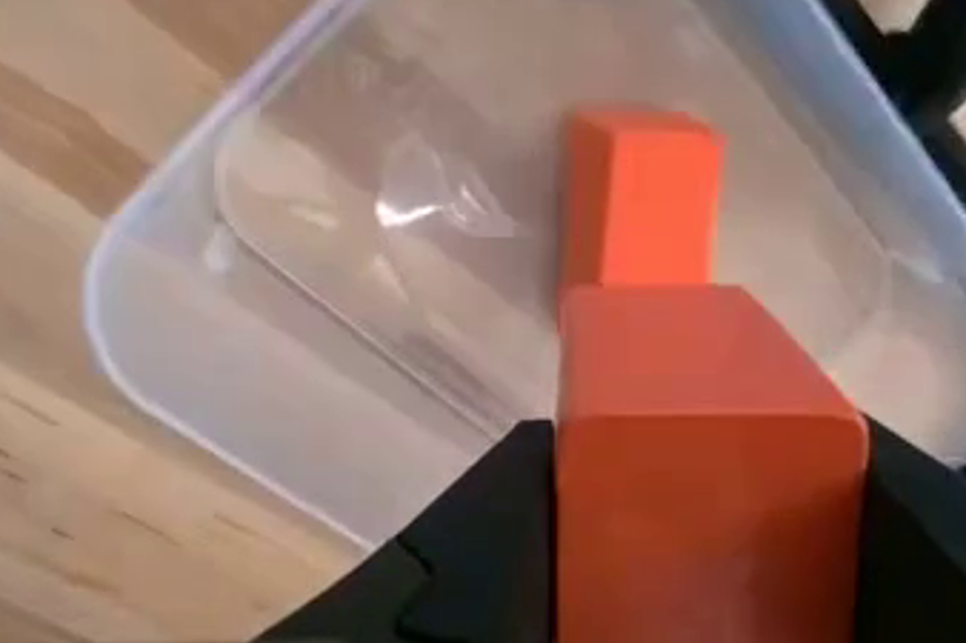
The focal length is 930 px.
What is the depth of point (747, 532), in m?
0.09
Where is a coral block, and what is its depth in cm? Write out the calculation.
Pixel: (701, 515)
Edges: (558, 488), (861, 488)
Span in the image = 861 - 558 = 303 px
True span ≈ 2.8 cm
Distance from the camera = focal length * true span / span in the image = 930 * 2.8 / 303 = 8.6 cm
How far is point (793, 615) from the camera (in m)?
0.09
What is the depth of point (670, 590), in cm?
8.9
